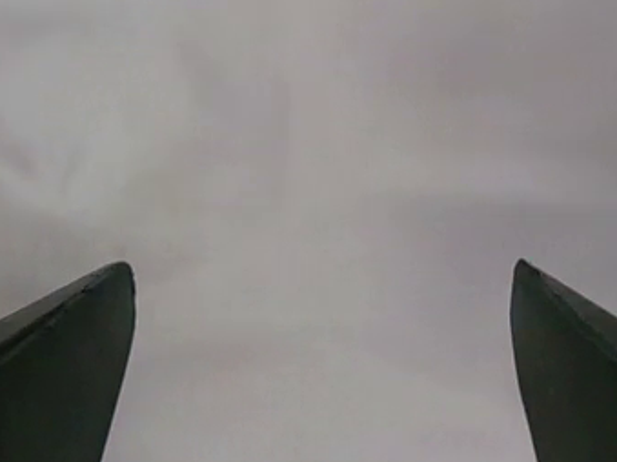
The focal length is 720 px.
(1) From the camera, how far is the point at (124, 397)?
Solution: 31.1 cm
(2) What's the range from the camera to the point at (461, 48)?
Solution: 21.8 cm
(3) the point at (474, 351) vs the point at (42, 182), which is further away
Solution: the point at (42, 182)
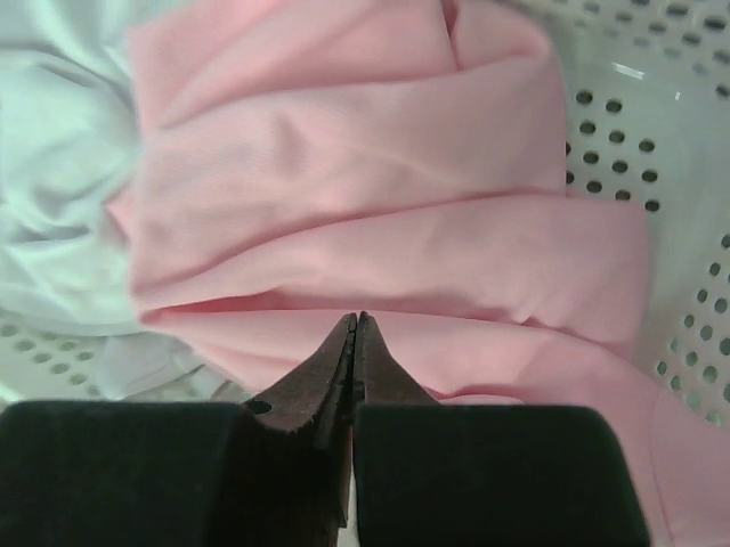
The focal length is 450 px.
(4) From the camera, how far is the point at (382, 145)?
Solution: 16.1 cm
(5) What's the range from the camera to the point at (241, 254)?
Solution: 17.4 cm
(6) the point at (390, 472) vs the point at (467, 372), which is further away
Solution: the point at (467, 372)
